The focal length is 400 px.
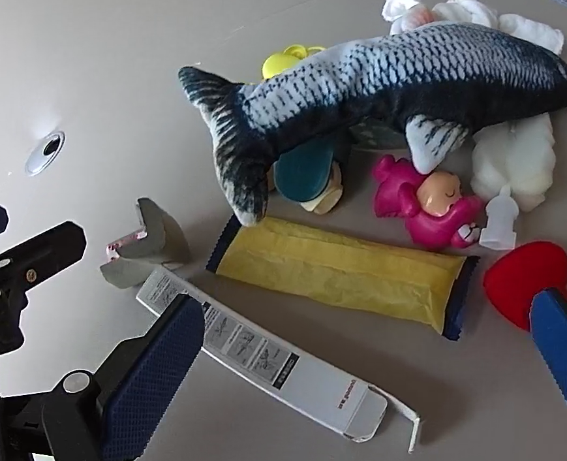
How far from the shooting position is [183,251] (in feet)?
0.800

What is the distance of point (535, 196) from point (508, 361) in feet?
0.291

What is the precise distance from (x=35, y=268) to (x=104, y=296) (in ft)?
0.424

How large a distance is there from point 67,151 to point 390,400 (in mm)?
392

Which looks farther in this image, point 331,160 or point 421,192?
point 331,160

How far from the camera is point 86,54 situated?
1.233ft

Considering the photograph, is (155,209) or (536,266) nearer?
(536,266)

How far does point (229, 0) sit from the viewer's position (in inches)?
15.25

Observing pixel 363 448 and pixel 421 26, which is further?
pixel 421 26

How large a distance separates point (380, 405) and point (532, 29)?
0.287m

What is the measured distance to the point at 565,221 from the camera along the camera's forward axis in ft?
0.616

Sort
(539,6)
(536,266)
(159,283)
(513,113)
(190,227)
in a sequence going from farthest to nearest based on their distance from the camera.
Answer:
1. (539,6)
2. (190,227)
3. (159,283)
4. (513,113)
5. (536,266)

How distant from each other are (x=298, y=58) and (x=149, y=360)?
10.46 inches

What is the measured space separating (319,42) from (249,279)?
0.806 feet

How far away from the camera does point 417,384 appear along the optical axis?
6.89 inches

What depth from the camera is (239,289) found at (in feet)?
0.768

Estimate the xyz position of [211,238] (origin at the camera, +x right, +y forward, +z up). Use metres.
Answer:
(-0.047, 0.261, -0.006)

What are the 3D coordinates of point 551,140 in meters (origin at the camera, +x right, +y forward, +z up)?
(0.149, 0.183, 0.048)

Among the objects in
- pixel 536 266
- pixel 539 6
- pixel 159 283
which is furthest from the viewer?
pixel 539 6

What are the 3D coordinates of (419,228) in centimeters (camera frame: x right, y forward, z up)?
(6.8, 19.4, 0.1)

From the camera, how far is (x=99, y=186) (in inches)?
13.05

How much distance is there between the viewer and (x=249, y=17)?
0.410 metres

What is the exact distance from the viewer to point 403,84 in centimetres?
16.7
